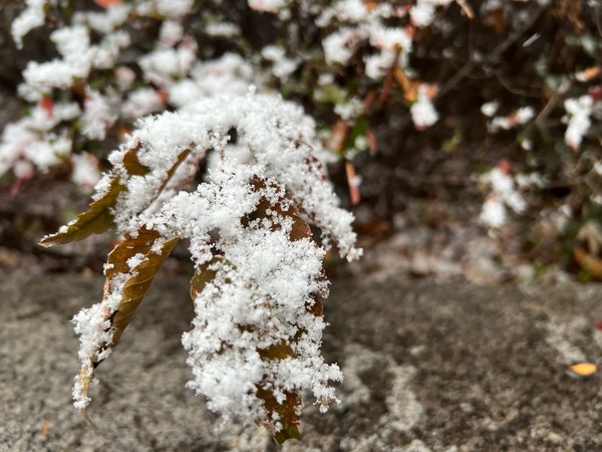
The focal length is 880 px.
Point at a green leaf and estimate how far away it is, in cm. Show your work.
Position in the image: (106, 203)
Opposite edges: (42, 245), (189, 149)
Apparent size = sqrt((189 - 42)^2 + (245 - 149)^2) = 176 px
Physical size: about 4.6 cm
Depth = focal length * physical size / apparent size = 880 * 4.6 / 176 = 23.0 cm
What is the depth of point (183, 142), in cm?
23.7
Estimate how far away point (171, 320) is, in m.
0.330
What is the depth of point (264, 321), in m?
0.208
